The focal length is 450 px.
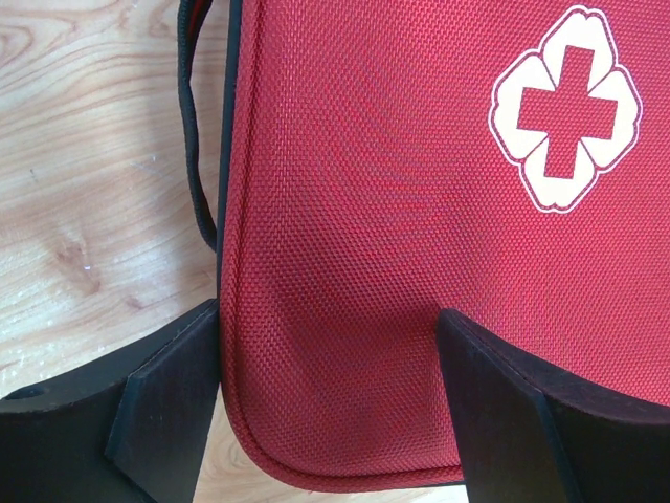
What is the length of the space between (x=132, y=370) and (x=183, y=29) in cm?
17.2

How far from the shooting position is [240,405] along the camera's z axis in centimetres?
12.9

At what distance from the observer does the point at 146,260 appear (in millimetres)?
212

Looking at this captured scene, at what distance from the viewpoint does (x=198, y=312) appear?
0.129 m

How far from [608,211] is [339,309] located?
0.337 ft

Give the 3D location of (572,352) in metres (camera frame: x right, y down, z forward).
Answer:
(0.083, 0.035, 0.157)

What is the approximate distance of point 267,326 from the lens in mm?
129

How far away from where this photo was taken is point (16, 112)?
0.638 feet

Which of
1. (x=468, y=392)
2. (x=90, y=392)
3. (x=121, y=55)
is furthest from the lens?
(x=121, y=55)

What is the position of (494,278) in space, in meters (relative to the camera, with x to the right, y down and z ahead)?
(0.052, 0.009, 0.147)

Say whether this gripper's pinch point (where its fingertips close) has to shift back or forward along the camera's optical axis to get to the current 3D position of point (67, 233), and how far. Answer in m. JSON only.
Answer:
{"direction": "forward", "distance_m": 0.055}

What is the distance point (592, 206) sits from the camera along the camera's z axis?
6.14 inches

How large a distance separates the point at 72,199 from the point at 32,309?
0.054m

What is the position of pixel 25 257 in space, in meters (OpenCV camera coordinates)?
(-0.140, 0.003, 0.201)

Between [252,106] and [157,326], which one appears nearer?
[252,106]

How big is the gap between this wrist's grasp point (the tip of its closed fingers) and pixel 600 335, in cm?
9.7

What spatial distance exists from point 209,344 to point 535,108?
0.413 feet

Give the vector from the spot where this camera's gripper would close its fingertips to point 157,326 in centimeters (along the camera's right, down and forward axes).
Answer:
(-8.4, 1.6, 6.7)

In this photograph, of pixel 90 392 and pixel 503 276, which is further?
pixel 503 276

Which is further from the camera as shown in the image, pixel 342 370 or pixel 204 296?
pixel 204 296

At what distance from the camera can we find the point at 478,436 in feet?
0.343

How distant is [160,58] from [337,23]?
11.5 centimetres

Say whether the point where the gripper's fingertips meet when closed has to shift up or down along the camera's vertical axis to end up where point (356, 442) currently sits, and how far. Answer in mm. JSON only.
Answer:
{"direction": "down", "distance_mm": 39}

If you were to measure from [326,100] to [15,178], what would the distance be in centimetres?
15.6

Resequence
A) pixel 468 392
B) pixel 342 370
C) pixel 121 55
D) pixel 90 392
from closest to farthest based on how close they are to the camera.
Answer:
pixel 90 392, pixel 468 392, pixel 342 370, pixel 121 55

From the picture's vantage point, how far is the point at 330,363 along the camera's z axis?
13.4cm

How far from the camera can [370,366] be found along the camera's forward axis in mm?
137
